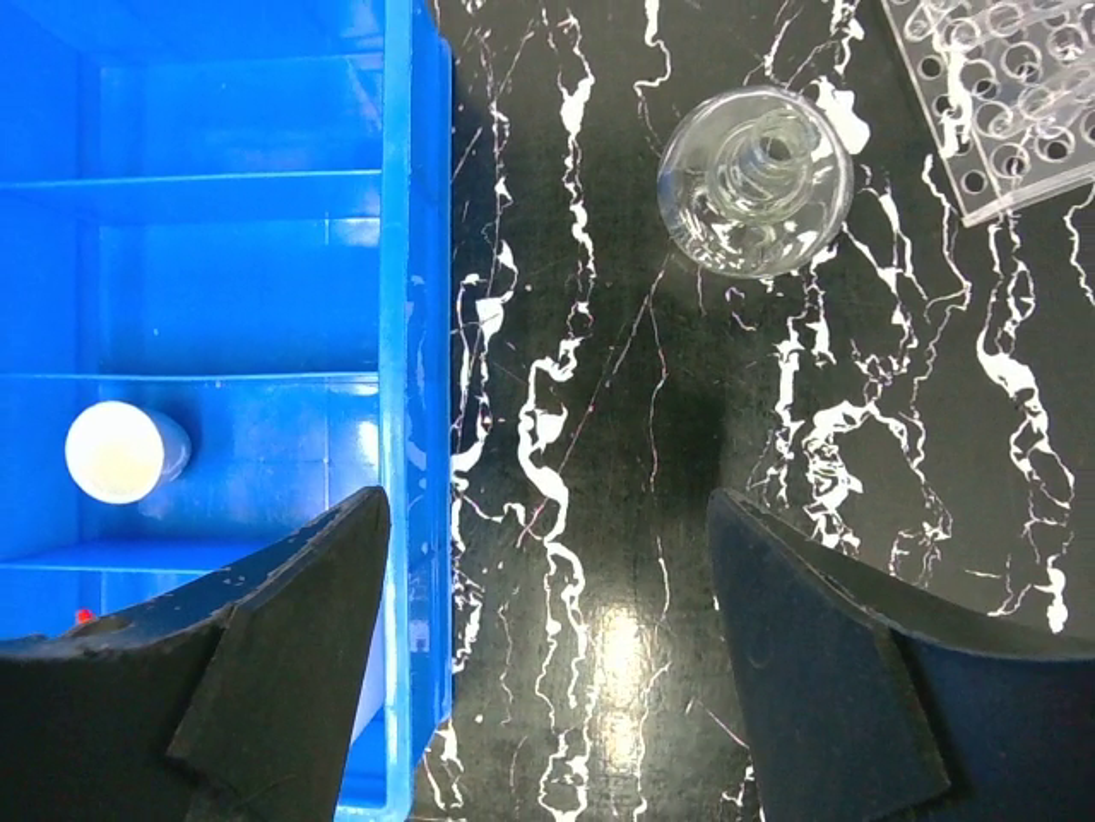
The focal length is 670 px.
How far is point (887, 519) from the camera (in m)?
0.31
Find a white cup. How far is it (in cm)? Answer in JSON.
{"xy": [127, 449], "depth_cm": 30.0}
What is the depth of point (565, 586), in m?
0.33
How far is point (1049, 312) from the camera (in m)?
0.31
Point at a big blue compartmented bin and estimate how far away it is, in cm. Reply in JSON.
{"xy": [223, 206], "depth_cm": 31.3}
